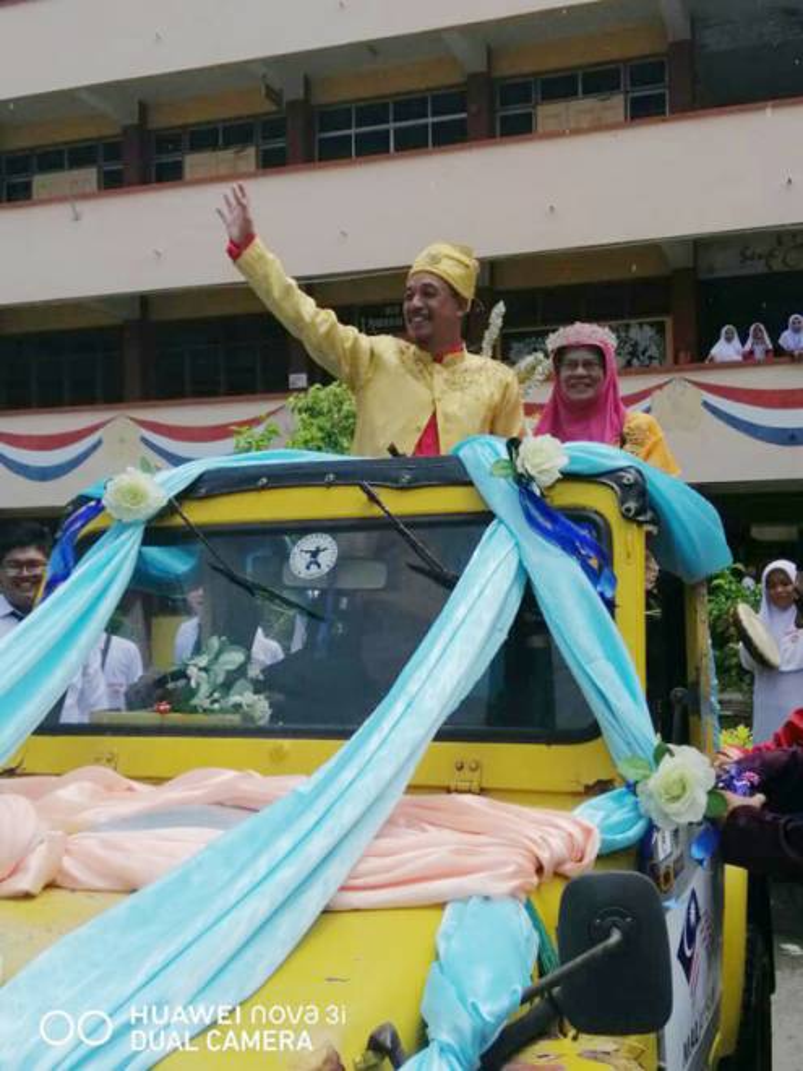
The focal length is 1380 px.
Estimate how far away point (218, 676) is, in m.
3.155
